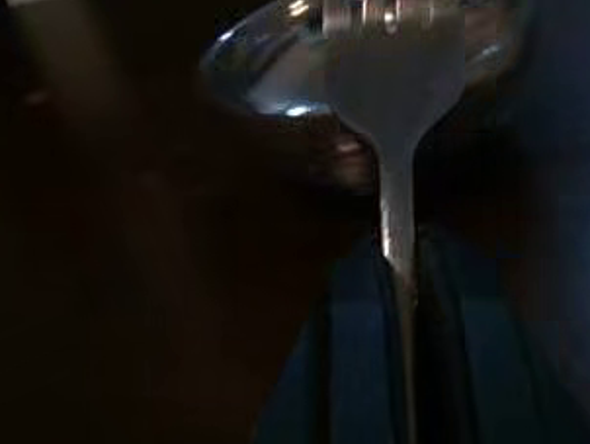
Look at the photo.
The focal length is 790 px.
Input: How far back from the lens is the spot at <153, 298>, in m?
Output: 0.353
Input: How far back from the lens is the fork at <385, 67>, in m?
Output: 0.121
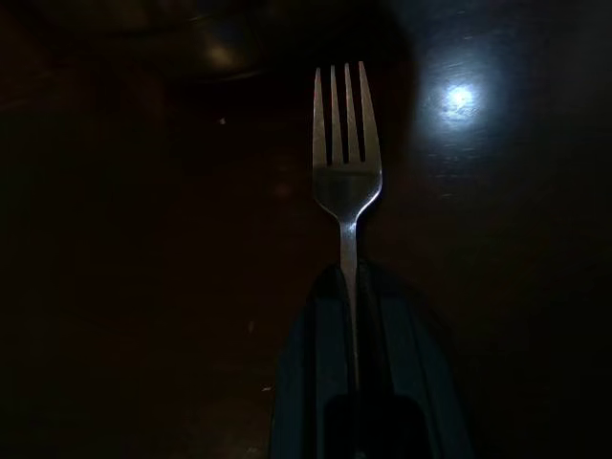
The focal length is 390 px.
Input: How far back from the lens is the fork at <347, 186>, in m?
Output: 0.120
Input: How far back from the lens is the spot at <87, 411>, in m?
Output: 0.109
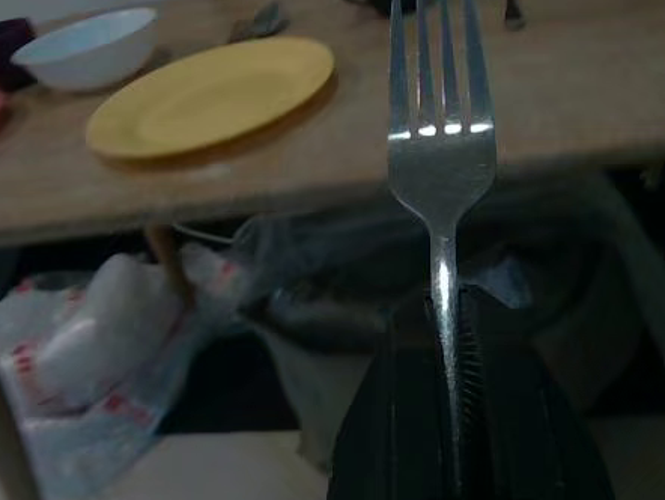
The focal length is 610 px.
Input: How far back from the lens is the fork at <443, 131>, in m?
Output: 0.120
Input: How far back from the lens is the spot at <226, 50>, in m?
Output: 0.581
